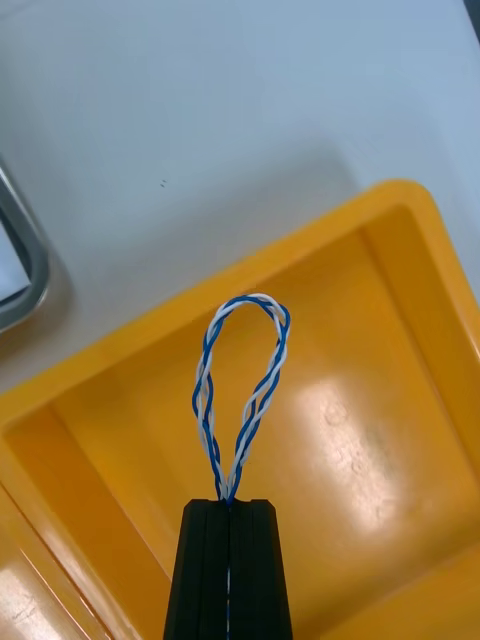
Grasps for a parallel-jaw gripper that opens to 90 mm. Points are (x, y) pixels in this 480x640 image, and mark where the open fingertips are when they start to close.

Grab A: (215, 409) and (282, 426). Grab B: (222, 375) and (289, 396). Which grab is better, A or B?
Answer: A

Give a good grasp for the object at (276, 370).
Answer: [[222, 388], [286, 434]]

